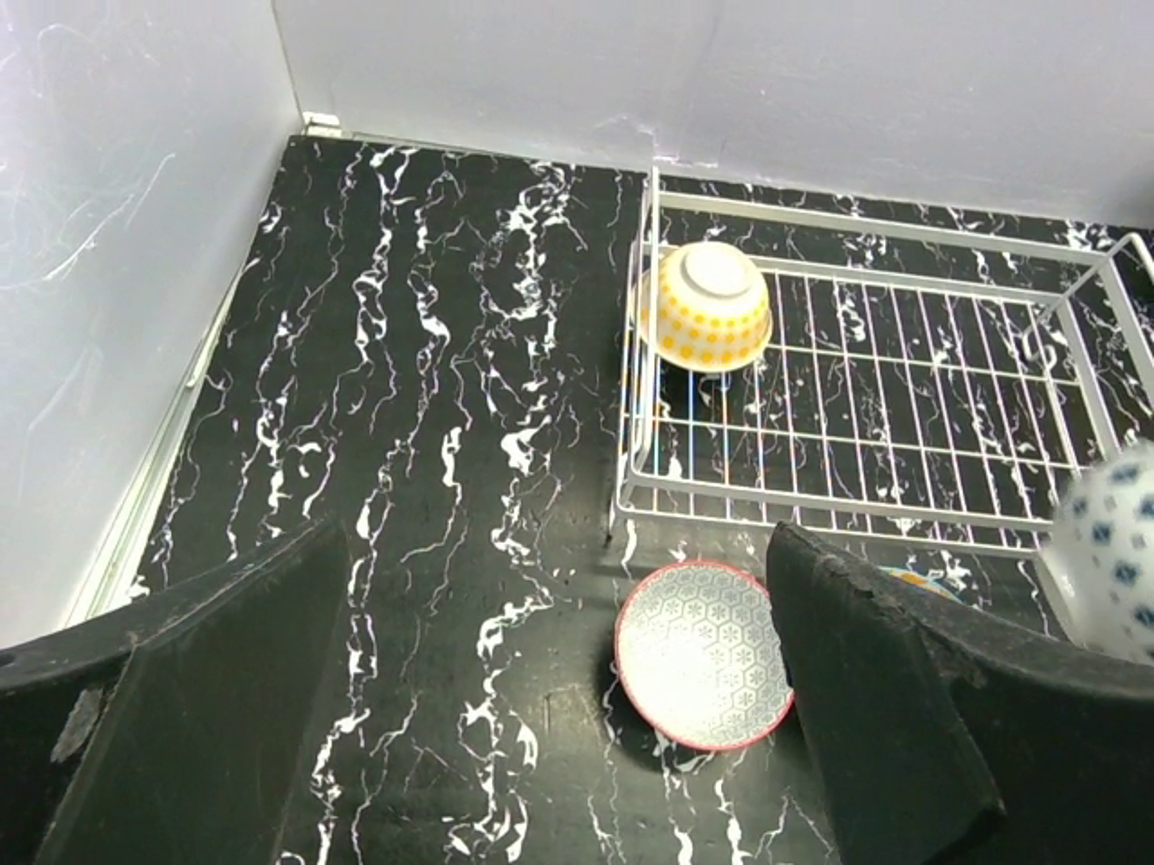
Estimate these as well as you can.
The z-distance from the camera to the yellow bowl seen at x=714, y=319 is 53.6 cm.
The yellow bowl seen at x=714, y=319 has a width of 9.0 cm.
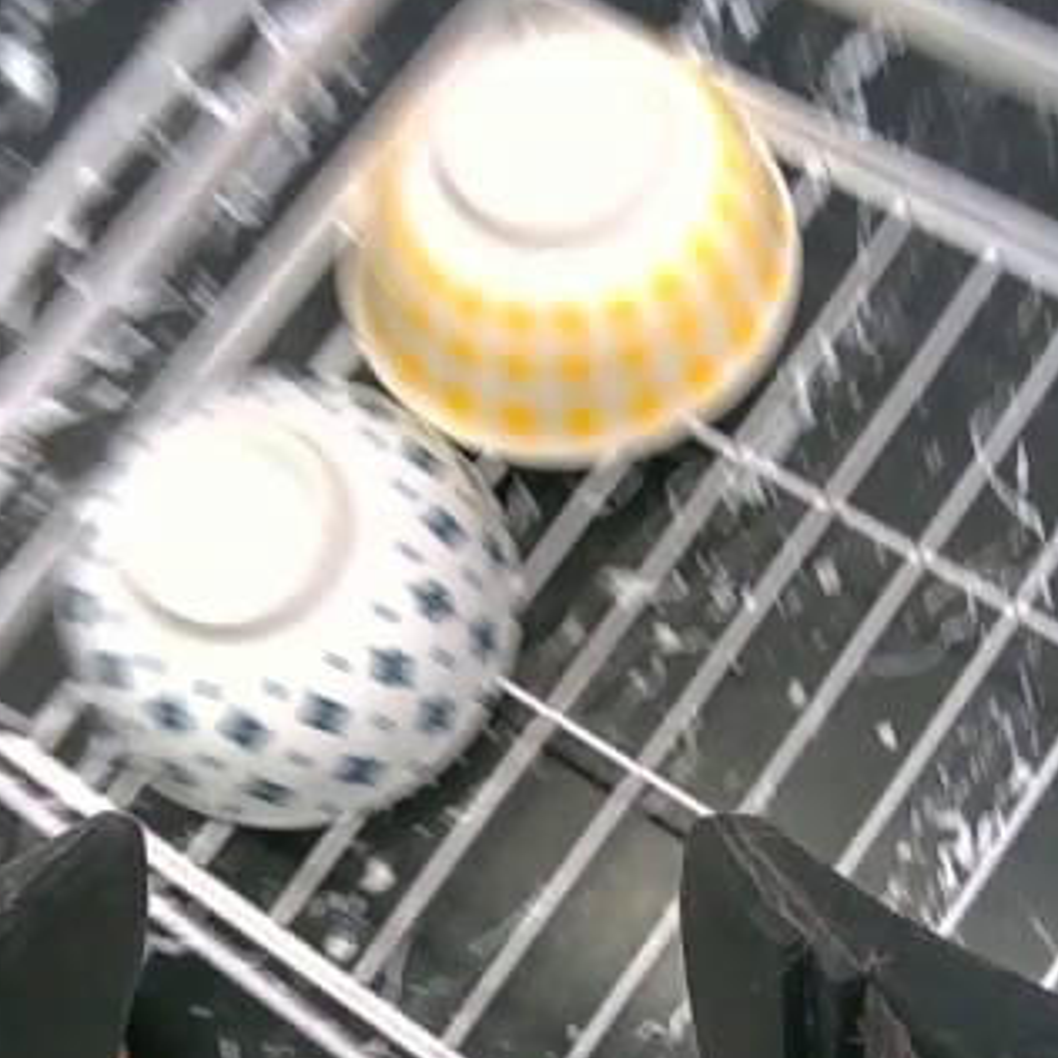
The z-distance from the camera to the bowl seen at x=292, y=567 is 28.7 cm.
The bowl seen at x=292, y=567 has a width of 10.5 cm.
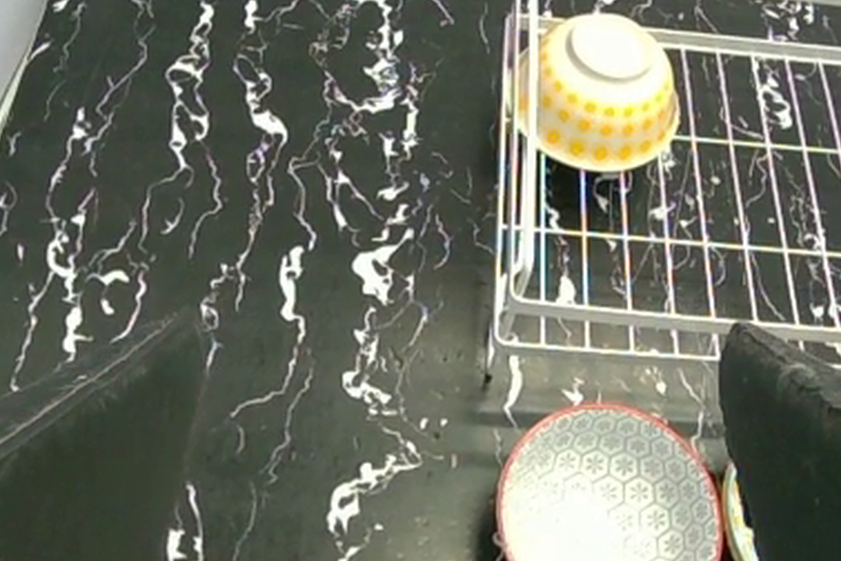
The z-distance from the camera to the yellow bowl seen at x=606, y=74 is 54.4 cm.
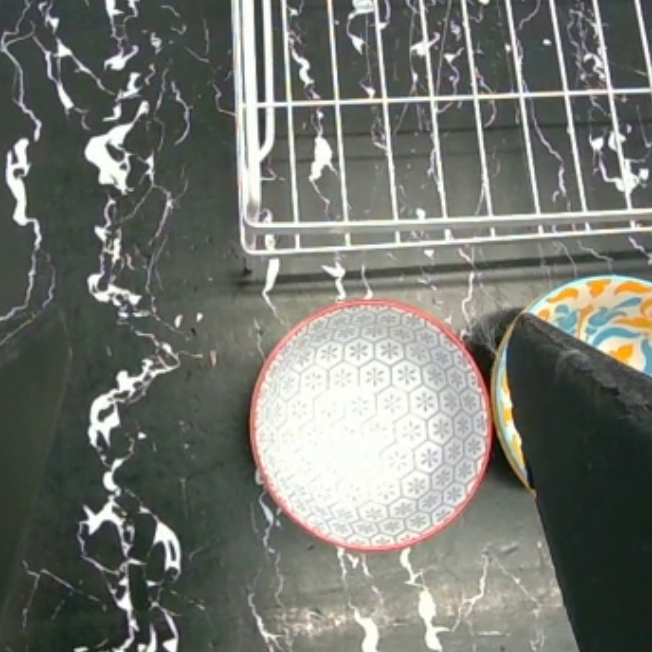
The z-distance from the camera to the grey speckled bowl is 38.7 cm.
